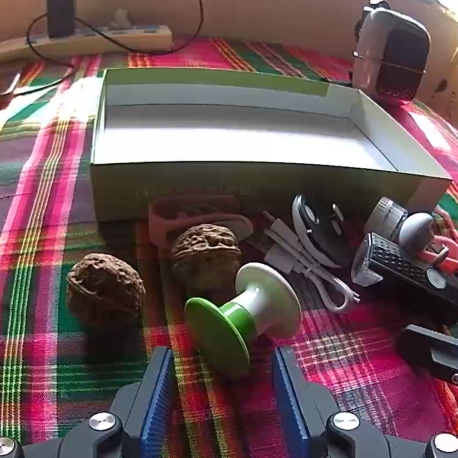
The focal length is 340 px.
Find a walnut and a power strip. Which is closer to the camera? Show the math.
Walnut: at (106, 293), depth ~ 11.9 cm
Power strip: at (152, 38), depth ~ 37.2 cm
Depths: 11.9 < 37.2
Closer: walnut
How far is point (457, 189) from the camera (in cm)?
27.3
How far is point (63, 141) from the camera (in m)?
0.22
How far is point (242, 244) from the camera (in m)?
0.17
